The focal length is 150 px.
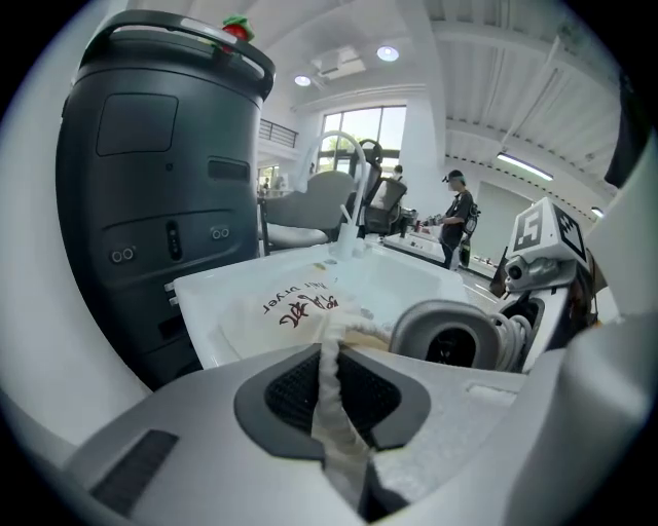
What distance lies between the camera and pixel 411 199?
3868 mm

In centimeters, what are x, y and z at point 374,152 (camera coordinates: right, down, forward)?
(37.6, -87.6, 103.9)

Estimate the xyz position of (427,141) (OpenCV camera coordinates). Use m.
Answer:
(2.724, -3.341, 3.128)

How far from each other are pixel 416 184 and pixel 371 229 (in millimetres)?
3376

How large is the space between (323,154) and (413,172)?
371.5 centimetres

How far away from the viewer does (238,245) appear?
415 millimetres

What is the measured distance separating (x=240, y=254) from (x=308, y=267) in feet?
0.716

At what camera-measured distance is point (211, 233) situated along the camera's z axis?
331 millimetres

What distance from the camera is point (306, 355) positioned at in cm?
8.6

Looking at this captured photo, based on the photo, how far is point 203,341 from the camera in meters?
0.142

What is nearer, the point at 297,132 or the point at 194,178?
the point at 194,178

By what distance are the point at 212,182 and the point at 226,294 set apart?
0.270 m

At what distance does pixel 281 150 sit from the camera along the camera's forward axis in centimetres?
543.2

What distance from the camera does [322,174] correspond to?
58.7 centimetres

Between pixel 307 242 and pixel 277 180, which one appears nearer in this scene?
pixel 307 242

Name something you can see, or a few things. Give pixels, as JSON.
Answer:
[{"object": "hair dryer", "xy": [448, 334]}]

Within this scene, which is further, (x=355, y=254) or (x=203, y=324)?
(x=355, y=254)

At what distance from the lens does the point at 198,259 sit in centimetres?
31.9
